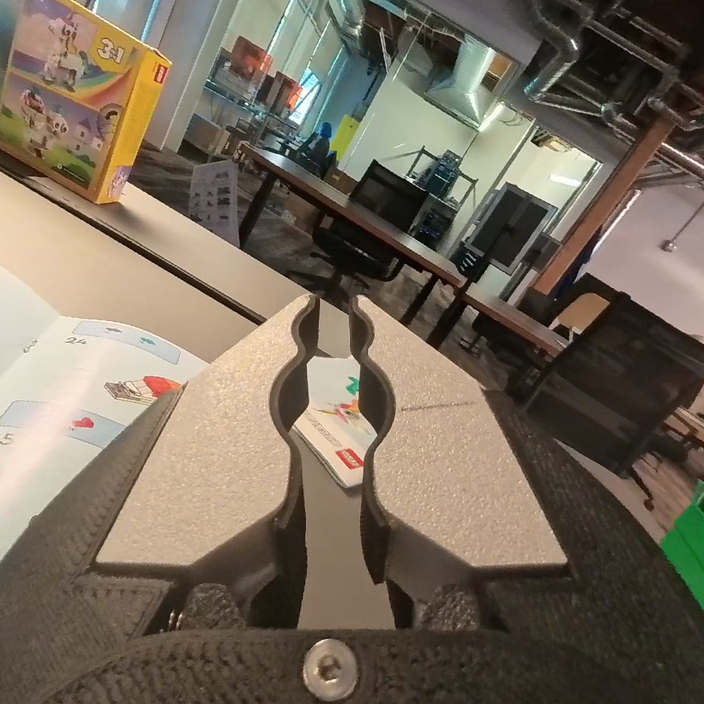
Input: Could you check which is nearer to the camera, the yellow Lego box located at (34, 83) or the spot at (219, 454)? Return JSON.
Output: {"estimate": "spot at (219, 454)"}
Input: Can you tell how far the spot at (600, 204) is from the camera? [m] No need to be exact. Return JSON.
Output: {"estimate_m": 4.59}
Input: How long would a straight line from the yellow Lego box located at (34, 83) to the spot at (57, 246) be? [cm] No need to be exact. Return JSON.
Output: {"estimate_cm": 18}
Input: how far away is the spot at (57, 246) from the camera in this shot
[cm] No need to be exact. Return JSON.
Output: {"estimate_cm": 32}
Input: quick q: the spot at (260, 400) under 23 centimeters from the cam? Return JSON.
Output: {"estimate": true}
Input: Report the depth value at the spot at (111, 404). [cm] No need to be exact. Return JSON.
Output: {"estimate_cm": 21}
